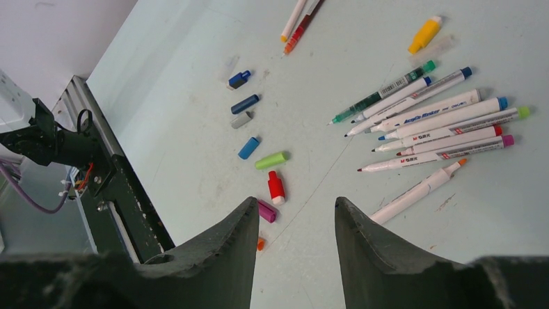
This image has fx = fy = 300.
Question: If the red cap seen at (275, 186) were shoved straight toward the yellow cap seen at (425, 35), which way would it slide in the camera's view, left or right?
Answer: Right

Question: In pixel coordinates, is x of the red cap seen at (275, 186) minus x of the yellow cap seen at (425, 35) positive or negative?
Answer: Negative

